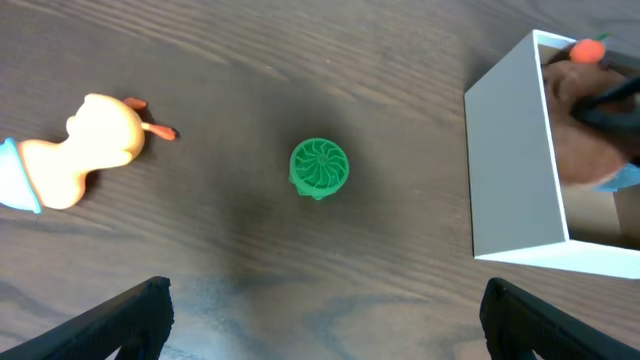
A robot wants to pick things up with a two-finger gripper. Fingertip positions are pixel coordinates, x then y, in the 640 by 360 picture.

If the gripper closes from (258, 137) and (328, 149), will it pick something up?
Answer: No

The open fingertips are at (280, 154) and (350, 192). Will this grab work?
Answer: Yes

